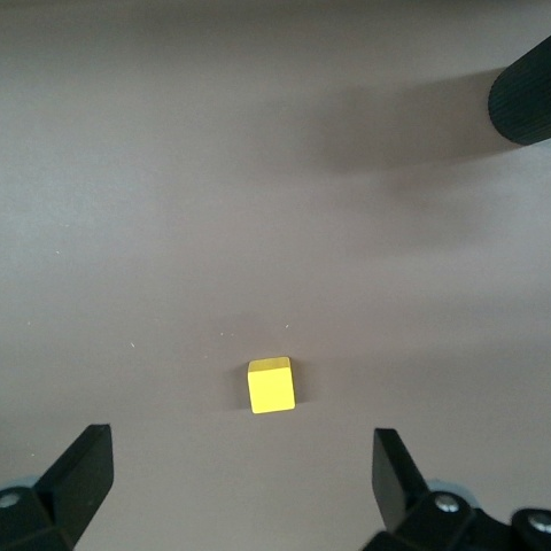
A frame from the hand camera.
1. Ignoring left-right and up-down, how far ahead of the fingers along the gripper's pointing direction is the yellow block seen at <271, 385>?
328 millimetres or so.
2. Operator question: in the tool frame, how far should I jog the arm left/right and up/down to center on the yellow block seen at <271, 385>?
Move the gripper 9 millimetres to the right and 100 millimetres down.
